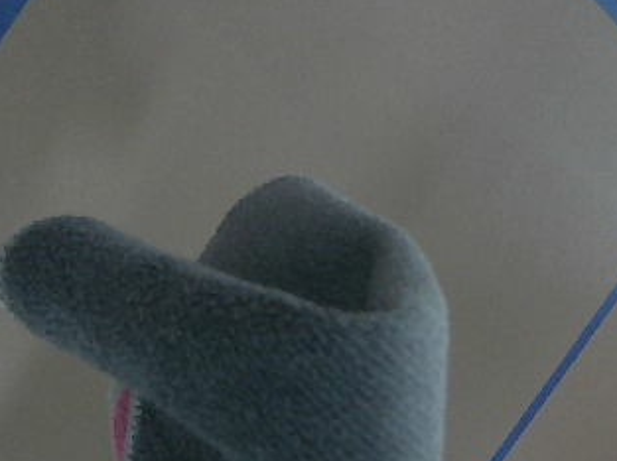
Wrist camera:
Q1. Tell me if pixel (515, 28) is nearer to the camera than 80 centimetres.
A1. yes

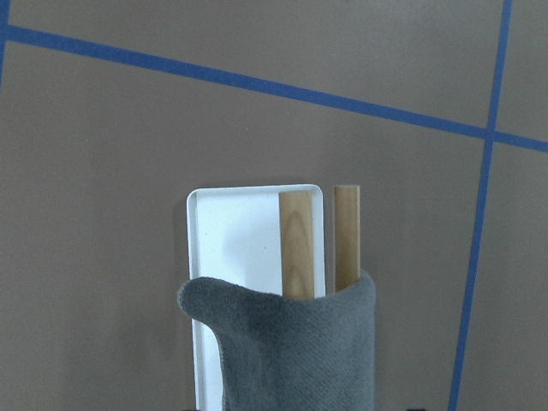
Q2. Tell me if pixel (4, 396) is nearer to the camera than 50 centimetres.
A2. yes

